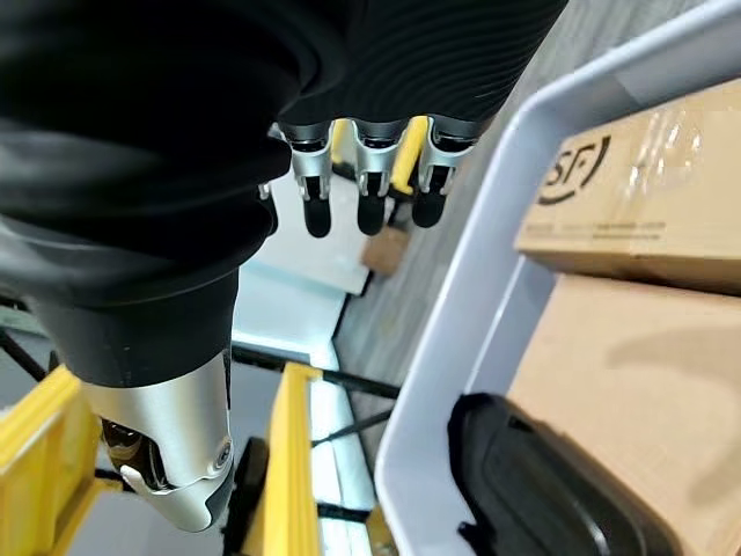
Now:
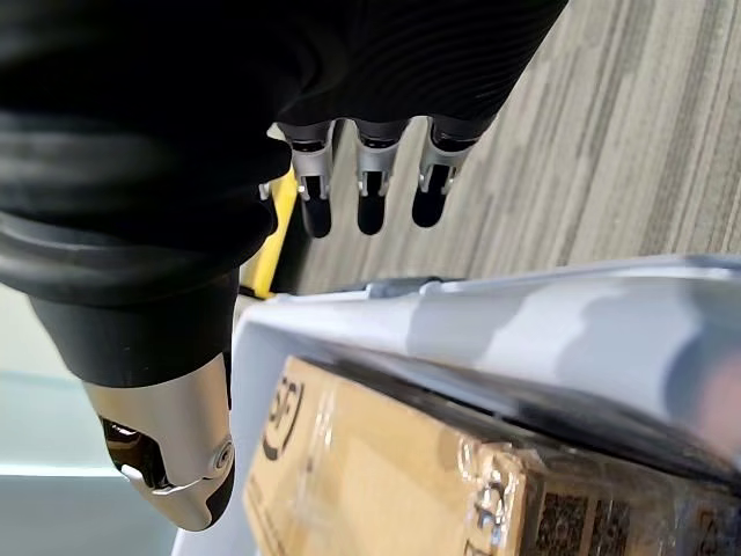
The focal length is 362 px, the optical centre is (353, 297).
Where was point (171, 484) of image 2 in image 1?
on the gripper
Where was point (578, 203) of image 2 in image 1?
out of view
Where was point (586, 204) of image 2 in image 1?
out of view
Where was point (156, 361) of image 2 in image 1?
on the gripper
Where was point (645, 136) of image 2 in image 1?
out of view
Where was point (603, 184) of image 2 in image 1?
out of view
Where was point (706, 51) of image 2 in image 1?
out of view
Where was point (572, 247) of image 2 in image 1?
out of view
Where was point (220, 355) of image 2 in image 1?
on the gripper
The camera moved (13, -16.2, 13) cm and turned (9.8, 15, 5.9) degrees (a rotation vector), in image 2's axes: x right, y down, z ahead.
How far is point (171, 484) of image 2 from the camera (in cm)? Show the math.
Same point in image 1: it moves with the camera, so can't triangulate
Depth by eye ~ 8.4 cm
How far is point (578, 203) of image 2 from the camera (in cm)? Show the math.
Same point in image 1: out of view, so can't triangulate
Depth by eye ~ 53.3 cm
